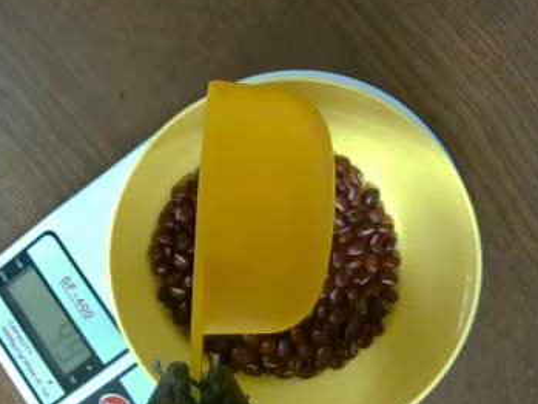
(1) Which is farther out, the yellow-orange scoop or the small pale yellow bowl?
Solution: the small pale yellow bowl
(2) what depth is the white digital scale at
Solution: 235 mm
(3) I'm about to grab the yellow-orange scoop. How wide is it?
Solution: 29 mm
